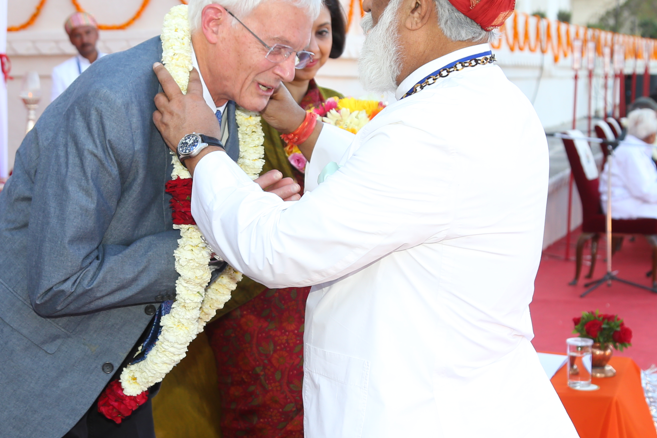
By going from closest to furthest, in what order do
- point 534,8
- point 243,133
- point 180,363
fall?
1. point 243,133
2. point 180,363
3. point 534,8

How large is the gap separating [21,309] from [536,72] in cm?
1312

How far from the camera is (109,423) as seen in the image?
2355mm

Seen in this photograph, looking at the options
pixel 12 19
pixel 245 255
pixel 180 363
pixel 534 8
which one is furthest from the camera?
pixel 534 8

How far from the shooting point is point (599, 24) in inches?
1299

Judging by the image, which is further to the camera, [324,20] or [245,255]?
[324,20]

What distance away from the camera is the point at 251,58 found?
2105mm

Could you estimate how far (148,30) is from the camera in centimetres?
973

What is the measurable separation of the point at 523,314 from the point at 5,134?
717 centimetres

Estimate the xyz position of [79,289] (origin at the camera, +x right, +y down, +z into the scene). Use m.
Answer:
(-0.50, 0.14, 1.96)

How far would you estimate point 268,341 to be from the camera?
2774 millimetres

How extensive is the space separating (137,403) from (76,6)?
8380 mm

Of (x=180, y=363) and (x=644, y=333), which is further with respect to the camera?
(x=644, y=333)

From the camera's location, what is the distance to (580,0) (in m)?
38.4

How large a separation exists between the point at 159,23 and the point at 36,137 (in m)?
7.86

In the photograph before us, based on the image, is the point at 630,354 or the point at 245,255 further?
the point at 630,354

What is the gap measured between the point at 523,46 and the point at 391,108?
1078 cm

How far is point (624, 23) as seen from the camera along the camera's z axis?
33.6m

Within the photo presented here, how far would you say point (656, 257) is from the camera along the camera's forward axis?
8882 millimetres

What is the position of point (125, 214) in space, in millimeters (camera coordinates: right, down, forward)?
(-437, -10, 2127)

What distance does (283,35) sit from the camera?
209 centimetres

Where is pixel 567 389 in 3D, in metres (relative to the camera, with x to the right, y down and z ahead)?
(0.85, 0.61, 3.63)

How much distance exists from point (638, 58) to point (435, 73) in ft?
60.3
